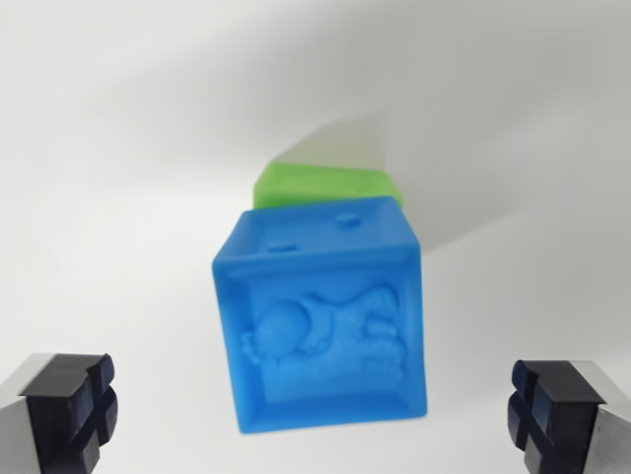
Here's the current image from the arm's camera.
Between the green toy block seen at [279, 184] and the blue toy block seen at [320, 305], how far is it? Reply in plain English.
That's roughly 0.061 m.
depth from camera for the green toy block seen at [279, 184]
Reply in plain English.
0.181 m, roughly.
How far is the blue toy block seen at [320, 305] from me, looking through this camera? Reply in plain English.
Roughly 0.136 m.
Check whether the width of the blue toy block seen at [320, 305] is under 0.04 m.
No.
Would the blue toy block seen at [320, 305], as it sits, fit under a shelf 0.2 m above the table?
Yes.
